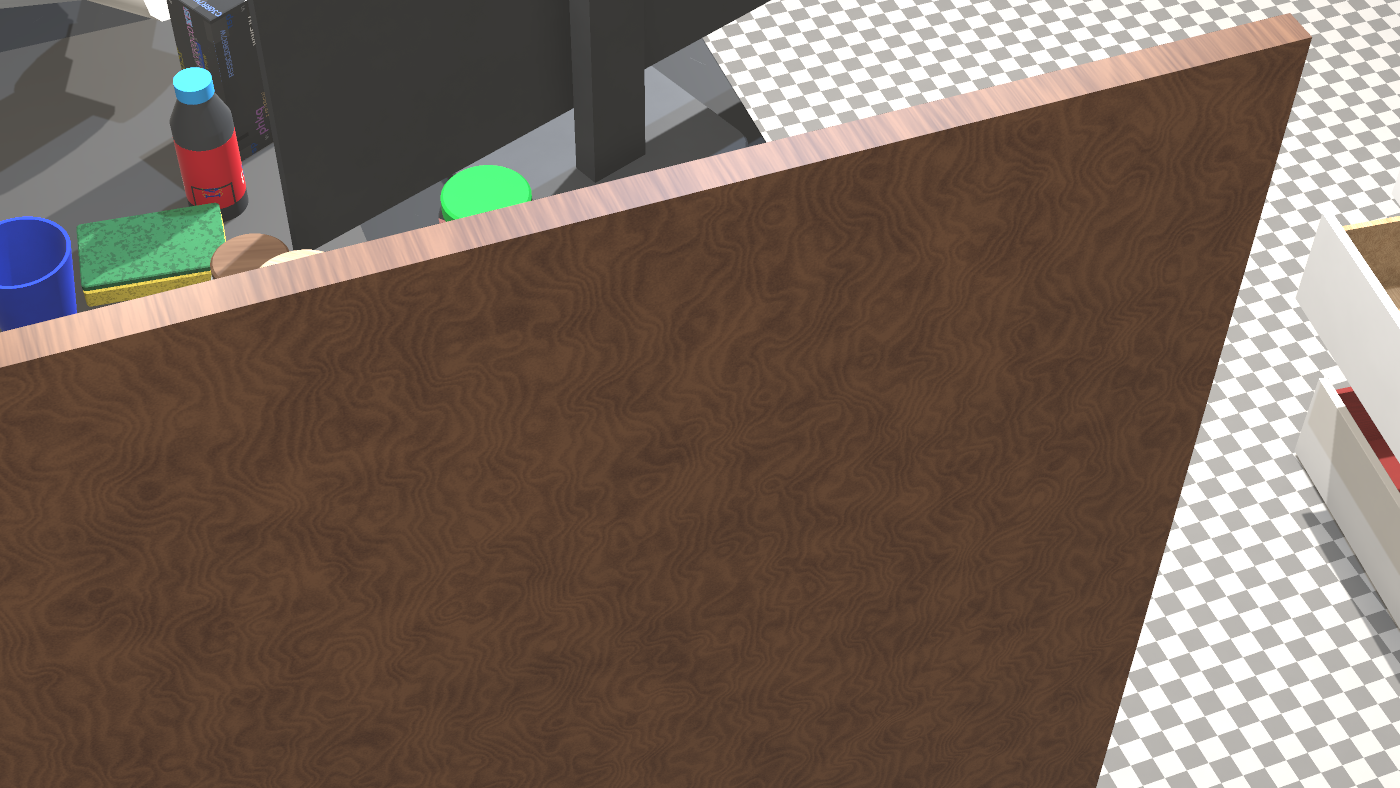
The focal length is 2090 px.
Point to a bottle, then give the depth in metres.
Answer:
(207, 145), 1.656 metres

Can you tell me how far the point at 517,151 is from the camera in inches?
69.55

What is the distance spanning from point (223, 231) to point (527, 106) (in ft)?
0.869

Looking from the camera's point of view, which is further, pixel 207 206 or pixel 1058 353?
pixel 207 206

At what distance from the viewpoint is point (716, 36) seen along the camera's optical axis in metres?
3.399

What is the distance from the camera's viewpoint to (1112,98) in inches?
38.59

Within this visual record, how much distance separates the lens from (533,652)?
1126 millimetres

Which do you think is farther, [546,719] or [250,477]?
[546,719]

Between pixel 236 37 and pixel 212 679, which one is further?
pixel 236 37

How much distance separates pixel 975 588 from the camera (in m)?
1.248

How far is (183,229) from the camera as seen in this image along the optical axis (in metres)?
1.676

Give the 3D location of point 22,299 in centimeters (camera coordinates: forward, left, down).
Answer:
(155.8, 50.6, -7.1)

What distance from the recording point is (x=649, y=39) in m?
1.724

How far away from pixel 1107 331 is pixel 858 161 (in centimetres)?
23.1

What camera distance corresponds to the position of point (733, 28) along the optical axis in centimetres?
341.4

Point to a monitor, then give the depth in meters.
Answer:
[472,94], 1.614 meters

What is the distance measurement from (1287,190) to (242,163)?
1899 mm

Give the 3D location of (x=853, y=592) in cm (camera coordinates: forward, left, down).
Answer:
(120.1, -8.8, 11.4)

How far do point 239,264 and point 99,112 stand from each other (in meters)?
0.370
